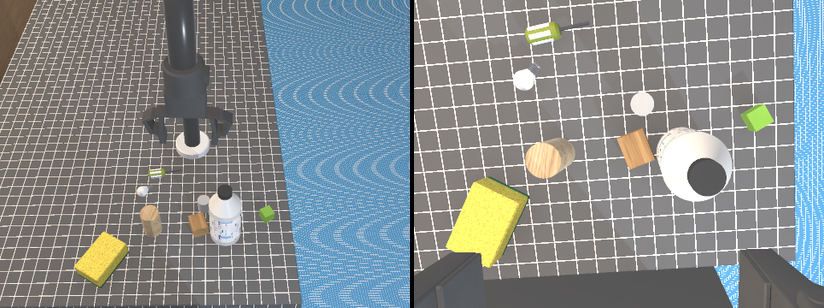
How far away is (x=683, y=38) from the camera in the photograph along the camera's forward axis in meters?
0.380

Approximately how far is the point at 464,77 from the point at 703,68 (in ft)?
1.050

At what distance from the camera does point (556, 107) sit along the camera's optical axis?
0.406 metres

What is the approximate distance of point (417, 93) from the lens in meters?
0.419

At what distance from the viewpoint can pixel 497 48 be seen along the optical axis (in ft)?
1.318

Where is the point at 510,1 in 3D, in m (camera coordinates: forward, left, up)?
(0.392, 0.139, 0.197)

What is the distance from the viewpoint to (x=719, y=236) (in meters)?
0.411

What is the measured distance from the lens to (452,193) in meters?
0.434

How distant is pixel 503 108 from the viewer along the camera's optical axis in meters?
0.412

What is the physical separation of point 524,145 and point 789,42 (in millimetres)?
375

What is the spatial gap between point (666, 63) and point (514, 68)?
7.94 inches

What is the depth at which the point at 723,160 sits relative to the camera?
266mm

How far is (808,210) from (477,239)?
1.376 m

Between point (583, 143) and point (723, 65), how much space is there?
21.2 cm

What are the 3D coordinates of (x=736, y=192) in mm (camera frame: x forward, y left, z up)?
(400, -163, -52)

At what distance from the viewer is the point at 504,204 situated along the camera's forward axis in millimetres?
388

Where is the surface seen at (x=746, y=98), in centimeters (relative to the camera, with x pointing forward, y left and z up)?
(38.3, -16.9, 7.4)

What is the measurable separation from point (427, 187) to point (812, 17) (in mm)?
1443
